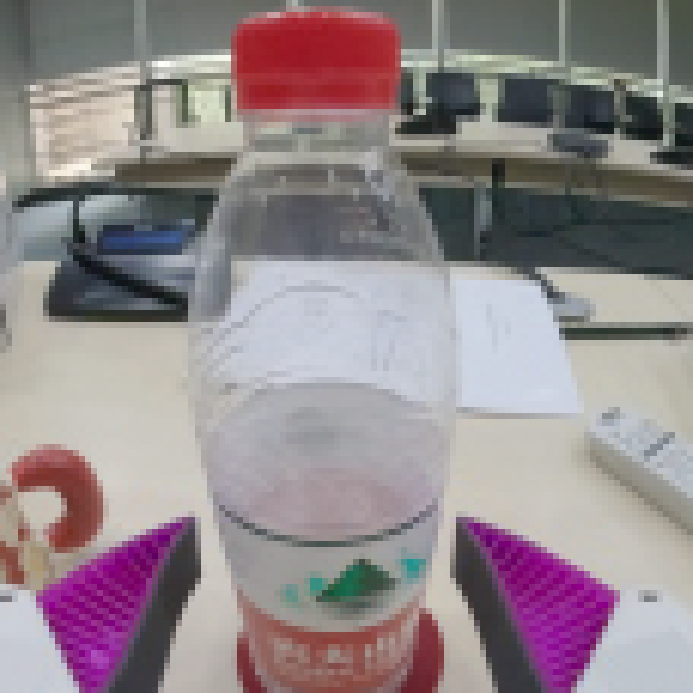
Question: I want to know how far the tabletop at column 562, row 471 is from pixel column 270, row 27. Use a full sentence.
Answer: The real-world distance between the tabletop at column 562, row 471 and pixel column 270, row 27 is approximately 11.8 in.

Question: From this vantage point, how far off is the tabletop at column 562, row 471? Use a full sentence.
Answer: Along the camera's viewing axis, the tabletop at column 562, row 471 is 12.0 in out.

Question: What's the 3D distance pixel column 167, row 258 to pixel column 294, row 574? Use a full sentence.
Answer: The actual distance between pixel column 167, row 258 and pixel column 294, row 574 is close to 18.4 in.

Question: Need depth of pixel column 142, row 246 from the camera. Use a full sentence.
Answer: Pixel column 142, row 246 lies at roughly 21.0 in from the camera.

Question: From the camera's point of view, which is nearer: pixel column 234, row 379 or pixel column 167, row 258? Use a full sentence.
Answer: In this photo, of pixel column 234, row 379 and pixel column 167, row 258, the one closer to the camera is pixel column 234, row 379.

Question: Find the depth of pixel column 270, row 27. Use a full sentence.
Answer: Pixel column 270, row 27 appears at a camera distance of 3.1 in.

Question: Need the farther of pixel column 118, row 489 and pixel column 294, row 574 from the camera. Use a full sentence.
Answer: Of pixel column 118, row 489 and pixel column 294, row 574, the more remote from the camera is pixel column 118, row 489.

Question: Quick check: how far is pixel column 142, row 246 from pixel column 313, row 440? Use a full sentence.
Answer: distance from pixel column 142, row 246 to pixel column 313, row 440 is roughly 19.6 in

